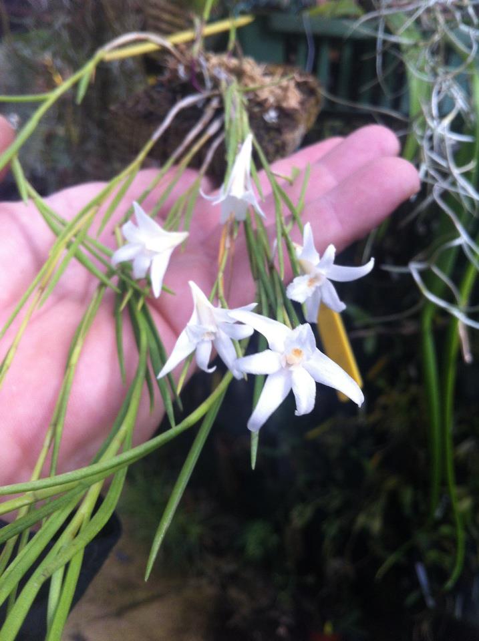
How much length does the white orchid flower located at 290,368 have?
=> about 3.9 cm
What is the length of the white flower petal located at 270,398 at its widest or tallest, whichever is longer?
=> about 1.7 cm
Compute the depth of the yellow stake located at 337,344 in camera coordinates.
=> about 24.8 cm
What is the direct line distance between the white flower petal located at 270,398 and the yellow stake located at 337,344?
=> about 7.5 cm
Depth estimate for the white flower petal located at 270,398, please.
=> about 17.8 cm
